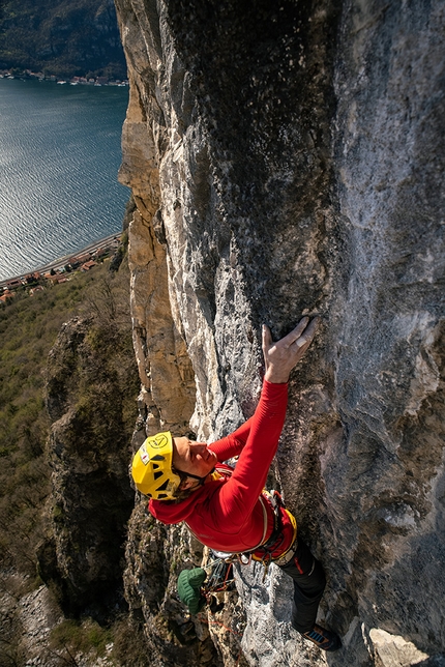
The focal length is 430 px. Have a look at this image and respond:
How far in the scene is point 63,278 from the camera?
116 feet

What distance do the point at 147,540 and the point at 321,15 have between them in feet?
35.5

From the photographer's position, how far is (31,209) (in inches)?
1650

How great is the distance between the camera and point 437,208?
1.67 metres

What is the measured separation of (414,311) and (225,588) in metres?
5.12

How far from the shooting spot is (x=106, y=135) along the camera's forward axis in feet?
179

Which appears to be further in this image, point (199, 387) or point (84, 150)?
point (84, 150)

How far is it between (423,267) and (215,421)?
263cm

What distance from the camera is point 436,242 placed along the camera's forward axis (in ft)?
5.70

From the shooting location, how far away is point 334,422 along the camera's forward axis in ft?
8.43

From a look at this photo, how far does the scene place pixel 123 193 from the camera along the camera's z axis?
4428cm

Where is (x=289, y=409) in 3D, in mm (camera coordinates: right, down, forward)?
(421, 480, 2684)

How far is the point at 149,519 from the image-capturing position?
418 inches

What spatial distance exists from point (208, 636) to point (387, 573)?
8.89 meters

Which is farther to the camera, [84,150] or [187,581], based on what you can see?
[84,150]

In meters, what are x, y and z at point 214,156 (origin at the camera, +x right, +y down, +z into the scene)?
(-0.05, -1.03, 2.48)

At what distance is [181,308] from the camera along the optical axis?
17.1 feet

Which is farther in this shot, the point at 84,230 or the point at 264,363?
the point at 84,230

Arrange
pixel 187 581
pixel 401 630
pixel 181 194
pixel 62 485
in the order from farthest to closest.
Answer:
pixel 62 485, pixel 187 581, pixel 181 194, pixel 401 630

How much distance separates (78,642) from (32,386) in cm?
1422

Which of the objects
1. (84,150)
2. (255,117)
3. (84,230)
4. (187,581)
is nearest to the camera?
(255,117)

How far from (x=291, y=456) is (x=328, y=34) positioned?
7.66 ft

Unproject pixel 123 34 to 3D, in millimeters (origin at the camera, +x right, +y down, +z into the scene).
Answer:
(-1319, -3984, 5672)
